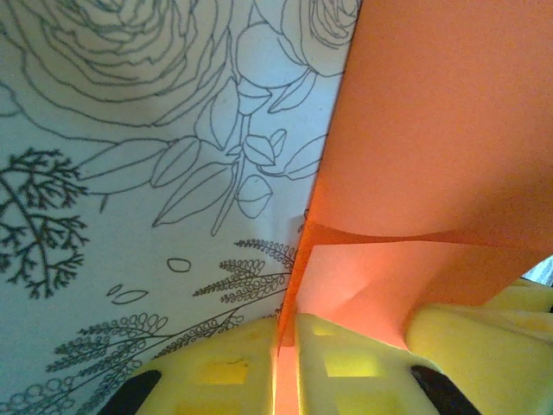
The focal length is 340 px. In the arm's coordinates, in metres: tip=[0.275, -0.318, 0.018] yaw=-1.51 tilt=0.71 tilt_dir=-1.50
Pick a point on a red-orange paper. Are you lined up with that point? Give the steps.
Red-orange paper: pixel (438, 157)
Going straight down, the gripper lands at: (283, 329)
Error right in the image ≈ 0.050 m
Error up in the image ≈ 0.042 m
Image right, in the arm's axes = (cos(yaw), sin(yaw)) = (cos(-1.51), sin(-1.51)) = (0.061, -0.998)
Image up, in the arm's axes = (-sin(yaw), cos(yaw)) = (0.998, 0.061)
Move = error right × image right + error up × image up = 0.050 × (0.061, -0.998) + 0.042 × (0.998, 0.061) = (0.045, -0.047) m
New position = tip + move = (0.275, -0.318) + (0.045, -0.047) = (0.320, -0.365) m
Distance to move = √(0.045² + (-0.047)²) = 0.065 m
Lined up (within 0.02 m)? 0.065 ≥ 0.02, so no
